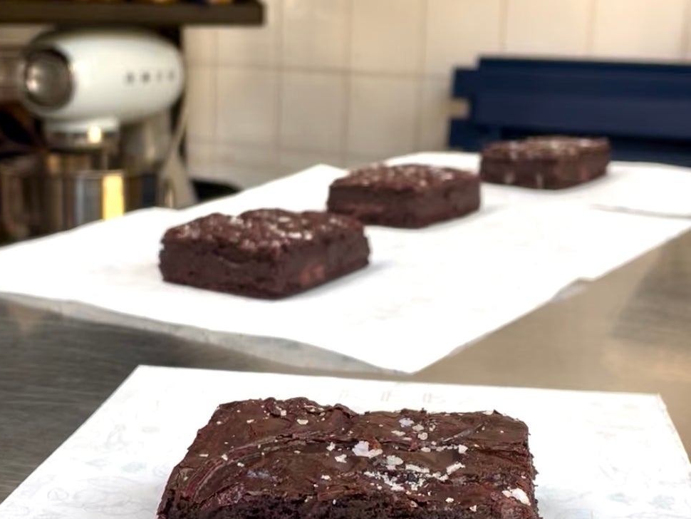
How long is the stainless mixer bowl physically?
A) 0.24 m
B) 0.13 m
A
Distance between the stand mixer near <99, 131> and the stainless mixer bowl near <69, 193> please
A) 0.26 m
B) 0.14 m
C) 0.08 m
B
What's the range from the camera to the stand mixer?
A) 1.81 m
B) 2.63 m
B
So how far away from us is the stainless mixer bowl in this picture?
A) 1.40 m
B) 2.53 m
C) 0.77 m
B
